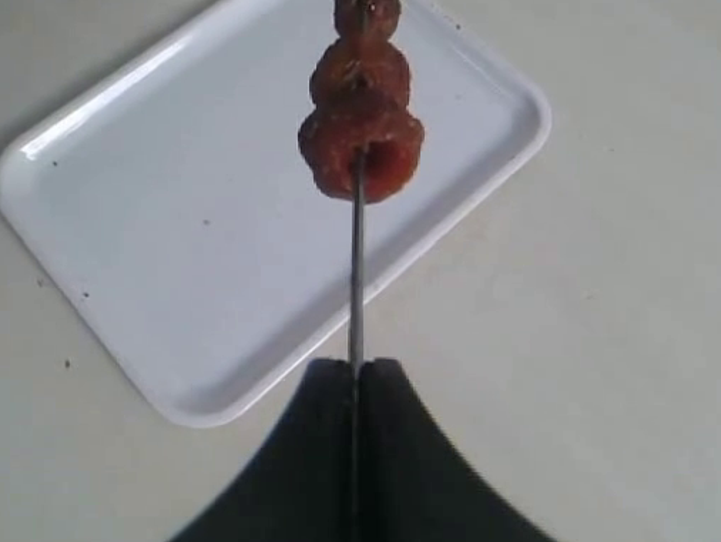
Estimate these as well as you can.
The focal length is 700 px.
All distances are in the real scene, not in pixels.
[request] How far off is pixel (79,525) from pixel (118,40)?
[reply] roughly 26.3cm
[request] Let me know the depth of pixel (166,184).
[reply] About 37.5cm.
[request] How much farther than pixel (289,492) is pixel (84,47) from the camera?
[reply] It's 32.6cm deeper.
